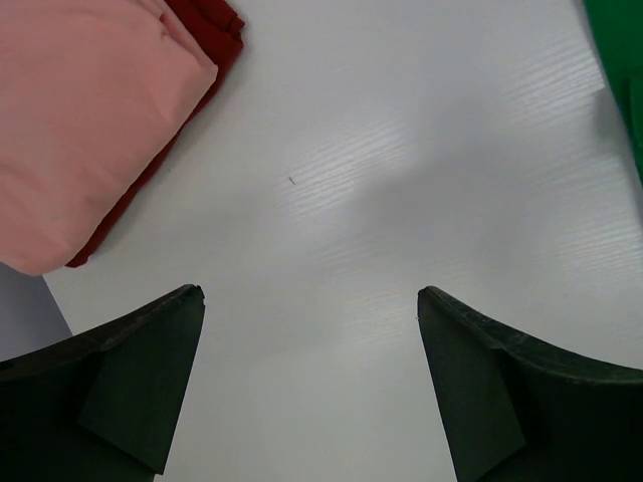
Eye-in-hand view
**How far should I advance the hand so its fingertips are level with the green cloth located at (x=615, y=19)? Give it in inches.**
About 6.6 inches

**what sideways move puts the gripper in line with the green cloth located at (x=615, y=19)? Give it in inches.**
7.0 inches right

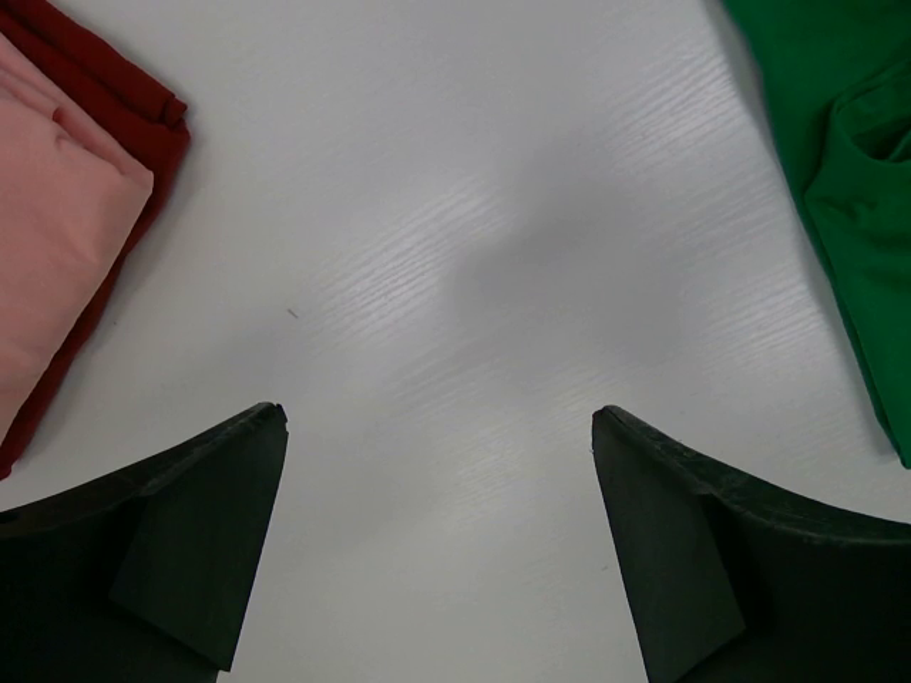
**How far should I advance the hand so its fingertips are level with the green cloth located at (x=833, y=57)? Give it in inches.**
About 6.5 inches

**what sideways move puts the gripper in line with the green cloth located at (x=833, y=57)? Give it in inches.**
6.6 inches right

